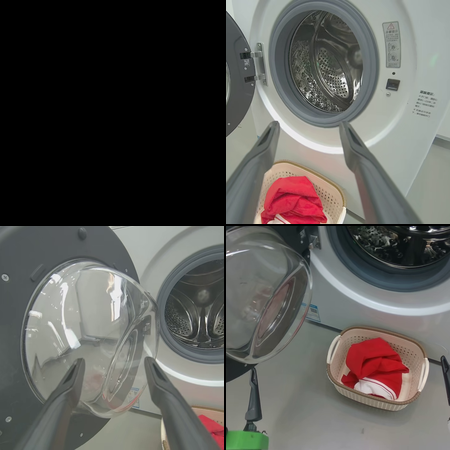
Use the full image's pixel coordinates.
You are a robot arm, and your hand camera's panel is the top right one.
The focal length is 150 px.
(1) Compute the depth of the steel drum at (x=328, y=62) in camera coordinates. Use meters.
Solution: 0.739 m, roughly.
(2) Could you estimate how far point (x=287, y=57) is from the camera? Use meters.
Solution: I'd say 0.468 m.
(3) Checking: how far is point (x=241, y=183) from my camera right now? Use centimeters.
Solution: It's about 5.4 cm away.
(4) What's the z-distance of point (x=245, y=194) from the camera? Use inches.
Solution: Roughly 2.1 in.
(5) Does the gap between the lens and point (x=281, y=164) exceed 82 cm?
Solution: No
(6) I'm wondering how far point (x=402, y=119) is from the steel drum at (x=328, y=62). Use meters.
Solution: That's roughly 0.519 m.
